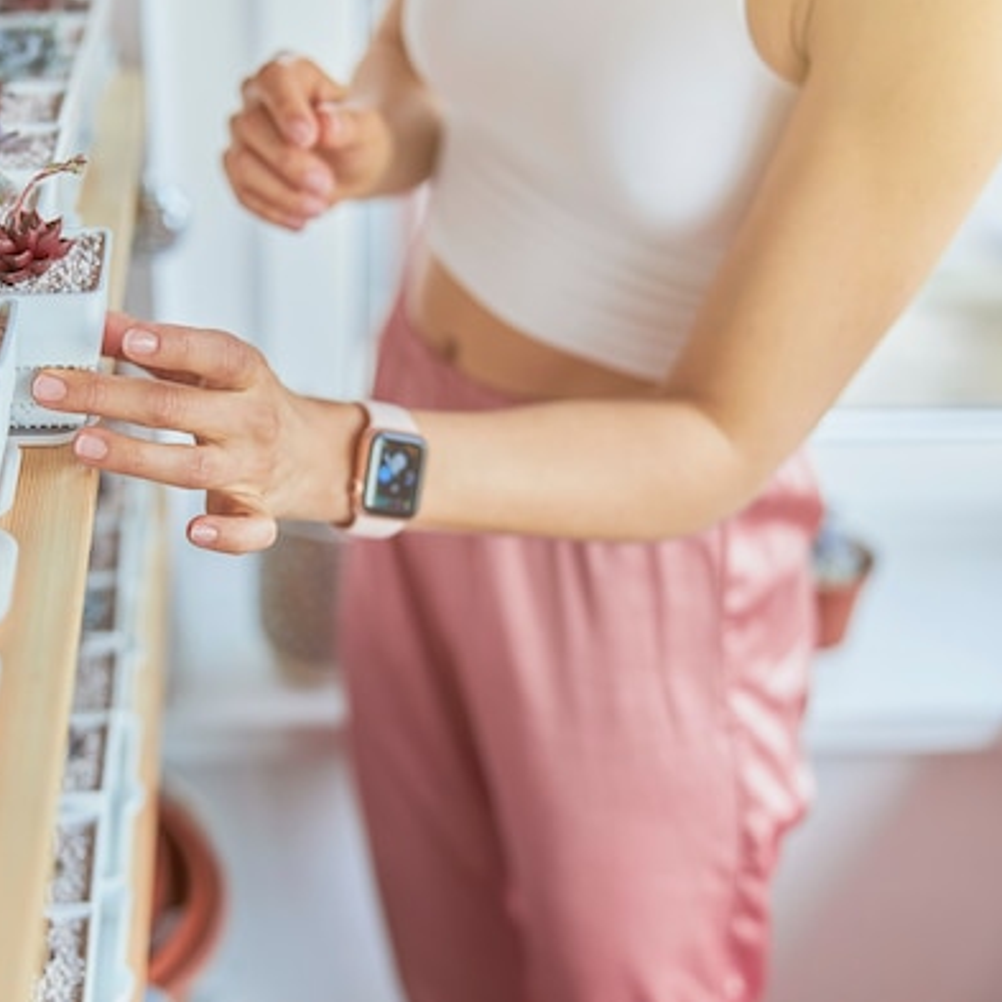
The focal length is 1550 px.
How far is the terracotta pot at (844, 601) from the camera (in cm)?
128.2
